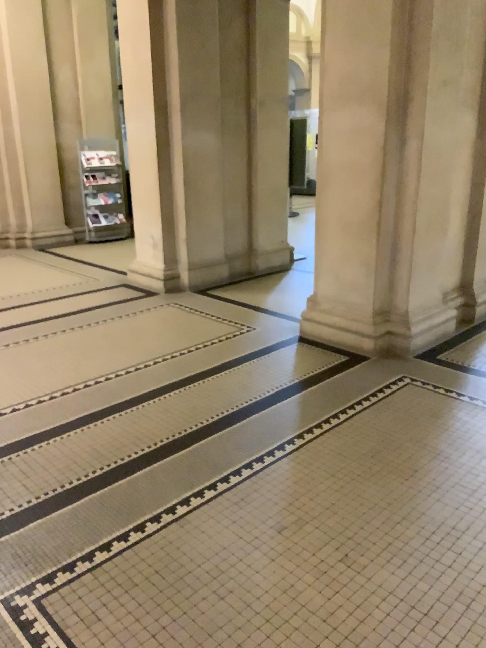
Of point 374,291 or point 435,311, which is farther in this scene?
point 435,311

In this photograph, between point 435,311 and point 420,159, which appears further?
point 435,311

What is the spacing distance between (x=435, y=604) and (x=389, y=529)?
1.28 ft

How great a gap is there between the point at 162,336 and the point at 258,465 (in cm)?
203

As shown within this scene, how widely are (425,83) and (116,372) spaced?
286 centimetres

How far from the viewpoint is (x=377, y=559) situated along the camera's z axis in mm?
2061

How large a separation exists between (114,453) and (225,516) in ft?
2.54

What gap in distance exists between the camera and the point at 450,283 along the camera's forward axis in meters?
4.52

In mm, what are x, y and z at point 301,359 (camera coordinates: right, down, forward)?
(437, 313, 4000)

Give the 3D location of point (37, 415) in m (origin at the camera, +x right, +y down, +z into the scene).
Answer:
(-1.20, 0.58, 3.20)

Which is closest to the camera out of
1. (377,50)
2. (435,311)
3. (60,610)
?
(60,610)

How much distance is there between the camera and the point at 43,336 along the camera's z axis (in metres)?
4.50

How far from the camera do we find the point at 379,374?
3.71m

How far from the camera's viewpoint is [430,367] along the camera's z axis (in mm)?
3816

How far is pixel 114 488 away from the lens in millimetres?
2510

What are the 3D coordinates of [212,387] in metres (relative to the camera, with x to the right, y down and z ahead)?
(-0.19, 0.46, 3.56)

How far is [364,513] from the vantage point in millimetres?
2318

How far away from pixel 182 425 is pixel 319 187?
2.15 m

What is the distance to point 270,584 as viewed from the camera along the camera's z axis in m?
1.95

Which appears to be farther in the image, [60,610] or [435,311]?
[435,311]

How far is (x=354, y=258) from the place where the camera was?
4.07 m

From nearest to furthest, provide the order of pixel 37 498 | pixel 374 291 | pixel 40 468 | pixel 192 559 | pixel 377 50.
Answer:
pixel 192 559 → pixel 37 498 → pixel 40 468 → pixel 377 50 → pixel 374 291

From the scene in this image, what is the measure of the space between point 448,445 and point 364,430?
1.42 feet
